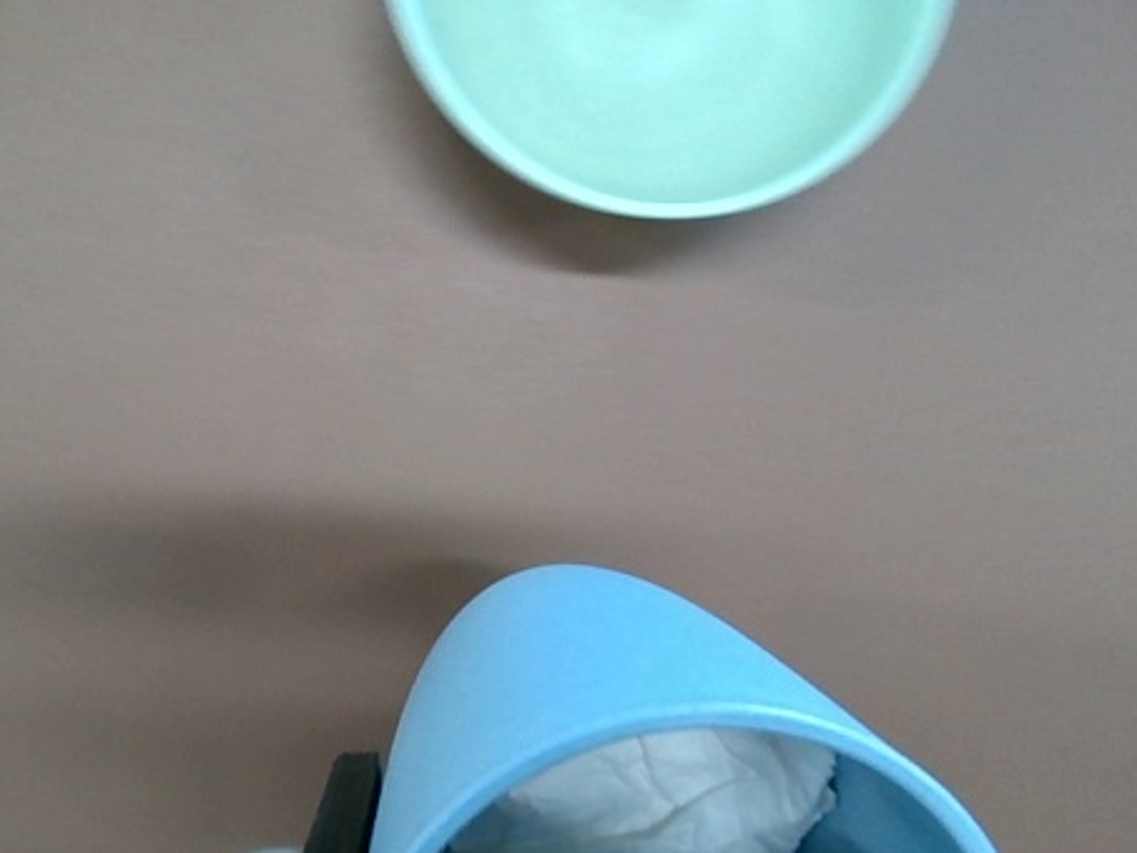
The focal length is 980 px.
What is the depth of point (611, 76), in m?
0.269
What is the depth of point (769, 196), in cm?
23.0
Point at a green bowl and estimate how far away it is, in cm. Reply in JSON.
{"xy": [671, 21], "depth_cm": 26.9}
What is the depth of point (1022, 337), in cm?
29.3
